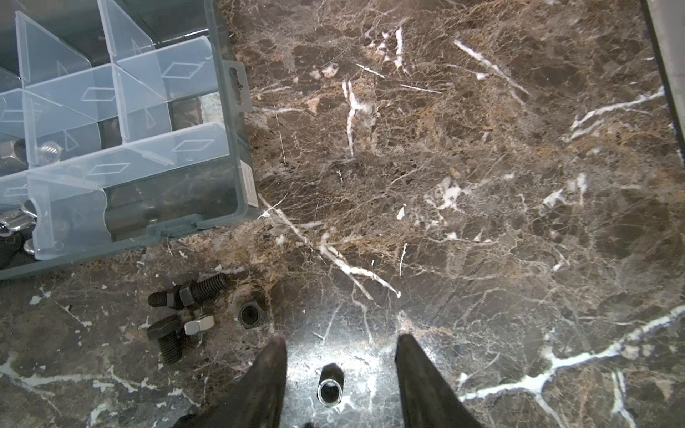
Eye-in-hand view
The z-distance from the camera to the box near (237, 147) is 18.5 centimeters.
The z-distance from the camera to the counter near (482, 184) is 22.0 centimeters.
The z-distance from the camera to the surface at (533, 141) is 22.2 centimeters.
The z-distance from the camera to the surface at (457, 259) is 21.4 centimeters.
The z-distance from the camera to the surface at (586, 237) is 21.1 centimeters.
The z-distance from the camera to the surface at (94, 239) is 21.9 centimeters.
